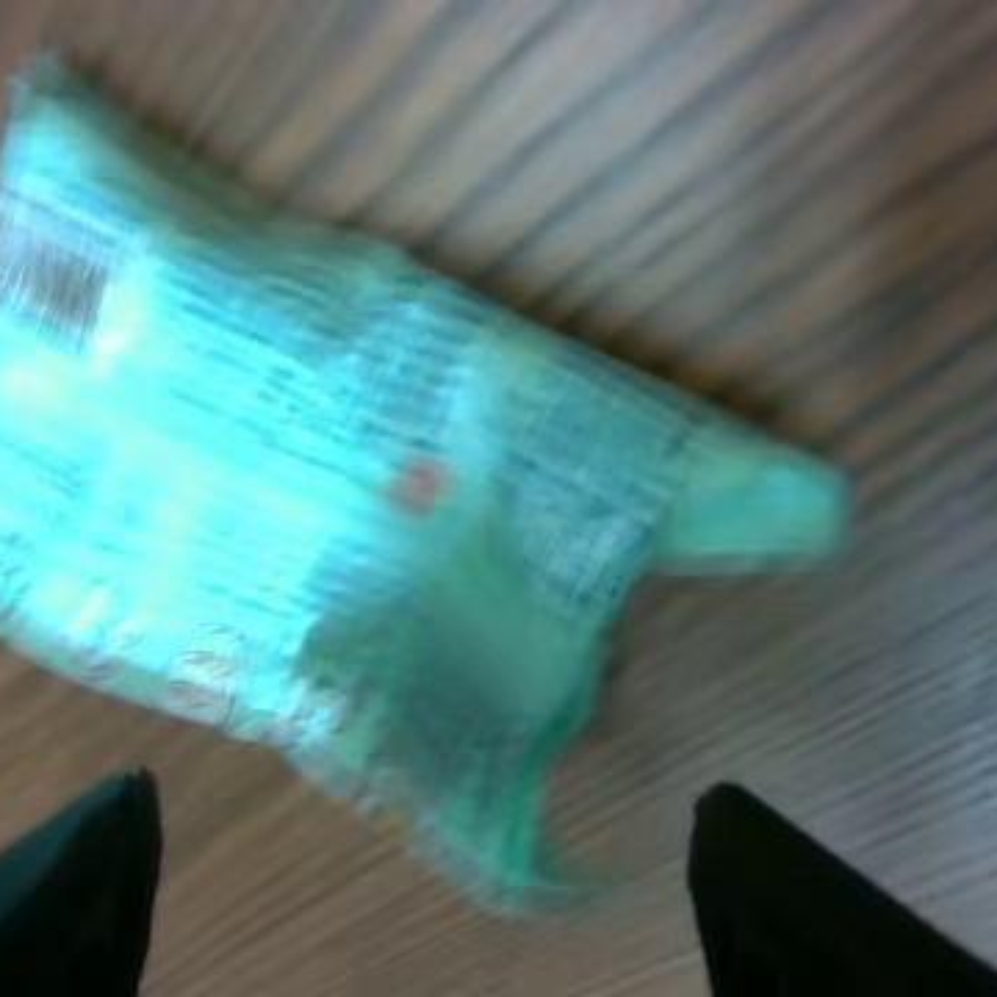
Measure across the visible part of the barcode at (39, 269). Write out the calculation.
Real size: about 1.6 cm
Edge pixels: (22, 316), (61, 212)
Size in pixels = sqrt((61 - 22)^2 + (316 - 212)^2) = 111 px
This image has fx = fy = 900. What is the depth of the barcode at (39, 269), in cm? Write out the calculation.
Distance = focal length * real size / size in pixels = 900 * 1.6 / 111 = 13.0 cm
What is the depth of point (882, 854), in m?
0.133
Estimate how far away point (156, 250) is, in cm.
11.8
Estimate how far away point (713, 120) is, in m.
0.108
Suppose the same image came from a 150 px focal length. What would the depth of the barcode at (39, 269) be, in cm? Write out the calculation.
Distance = focal length * real size / size in pixels = 150 * 1.6 / 111 = 2.2 cm
